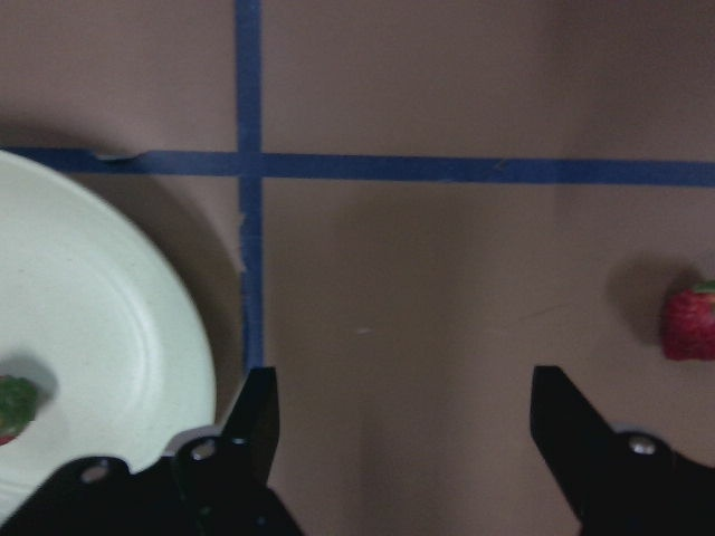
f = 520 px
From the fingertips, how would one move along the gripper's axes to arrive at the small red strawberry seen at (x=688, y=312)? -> Right by 11.6 centimetres, up by 1.0 centimetres, forward by 5.5 centimetres
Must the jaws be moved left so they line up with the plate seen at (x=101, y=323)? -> Yes
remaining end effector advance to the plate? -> 6.7 centimetres
